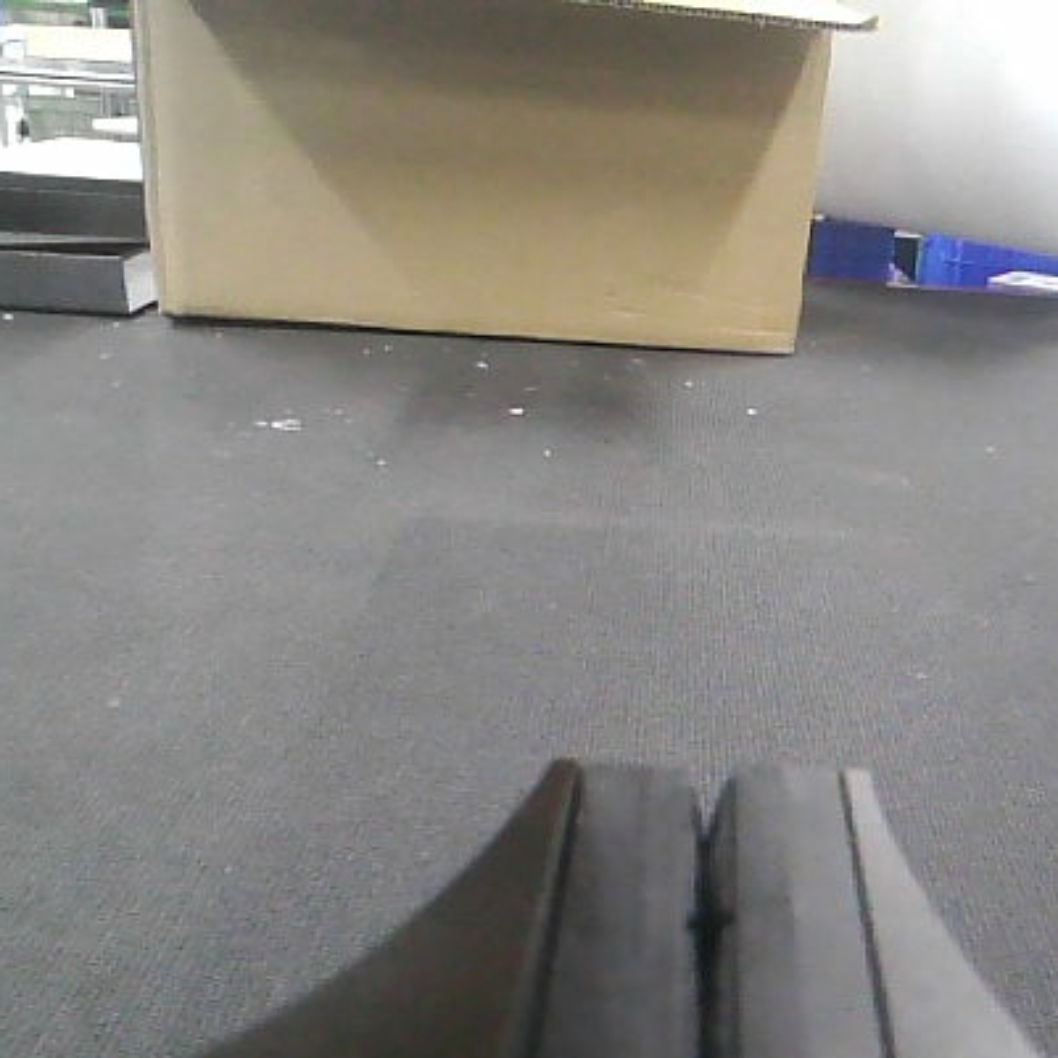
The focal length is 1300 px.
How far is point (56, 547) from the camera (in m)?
0.53
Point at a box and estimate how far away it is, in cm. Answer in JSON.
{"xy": [536, 170], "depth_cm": 87.6}
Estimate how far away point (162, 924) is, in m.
0.32
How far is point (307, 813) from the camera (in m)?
0.37
